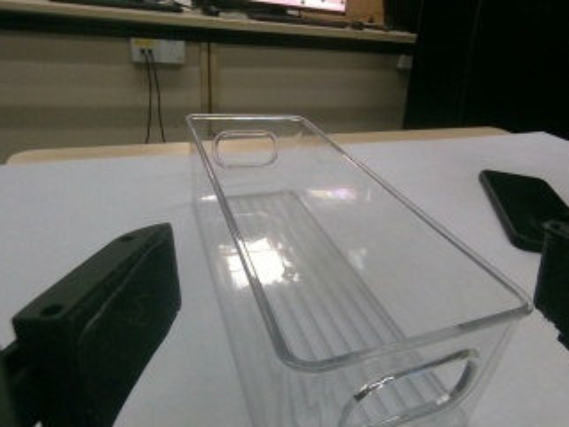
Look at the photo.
[request] Which of pixel <488, 114> and the phone at pixel <525, 205> is at the front, depth-wise?
[reply] phone at pixel <525, 205>
[request] camera to pixel <303, 27> distance pls
[millimetres] No need to be exact.
[reply] 1210
[request] What's the straight distance from the phone at pixel <525, 205> over to pixel <488, 114>? [millimetres] No need to be exact.
[reply] 1197
[request] How far does pixel <56, 237> lie from the point of view of this shot? [millimetres] No need to be exact.
[reply] 290
[request] How much further from the camera does pixel <4, 191> appear to be than pixel <95, 328>? [millimetres] No need to be exact.
[reply] 276
[request] What's the z-distance of pixel <484, 139> from the camera? [millimetres] No need to be exact.
[reply] 573
[request] Please tell me the depth of pixel <272, 77> as seen from the camera. [millimetres] No need to be exact.
[reply] 1614
